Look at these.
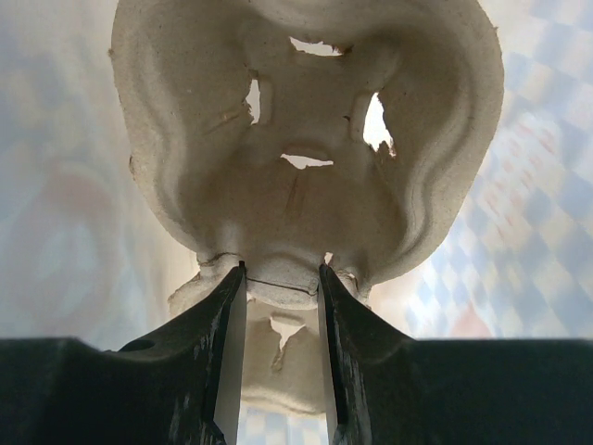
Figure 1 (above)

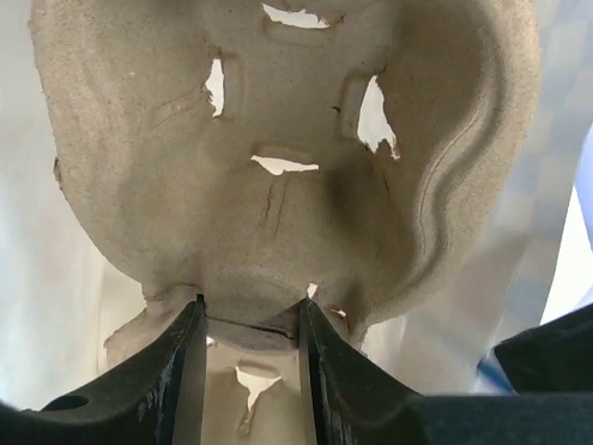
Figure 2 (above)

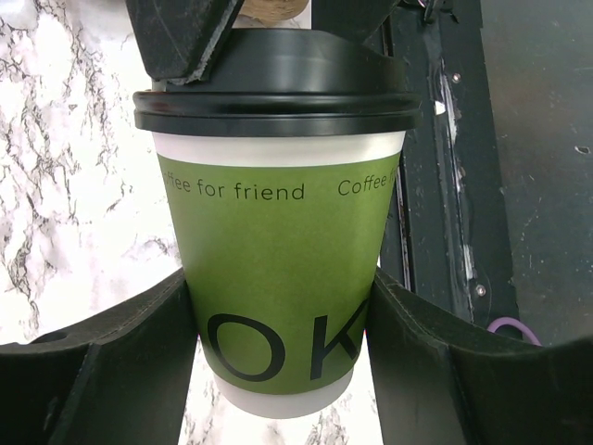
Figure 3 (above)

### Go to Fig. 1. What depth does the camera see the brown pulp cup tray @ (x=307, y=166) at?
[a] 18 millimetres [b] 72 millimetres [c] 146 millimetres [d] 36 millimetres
c

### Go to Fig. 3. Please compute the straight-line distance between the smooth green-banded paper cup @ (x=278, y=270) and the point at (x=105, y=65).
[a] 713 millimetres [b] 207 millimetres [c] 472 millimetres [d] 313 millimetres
d

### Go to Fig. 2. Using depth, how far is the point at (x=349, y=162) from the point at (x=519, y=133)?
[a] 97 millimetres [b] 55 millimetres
b

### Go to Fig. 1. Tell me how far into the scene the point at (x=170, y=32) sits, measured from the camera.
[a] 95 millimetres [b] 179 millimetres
a

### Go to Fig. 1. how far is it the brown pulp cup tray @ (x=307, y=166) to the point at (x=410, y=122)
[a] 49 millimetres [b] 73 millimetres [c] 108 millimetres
a

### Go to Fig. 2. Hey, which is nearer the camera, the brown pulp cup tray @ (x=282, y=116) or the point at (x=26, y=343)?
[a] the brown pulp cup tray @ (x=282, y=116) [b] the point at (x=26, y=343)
a

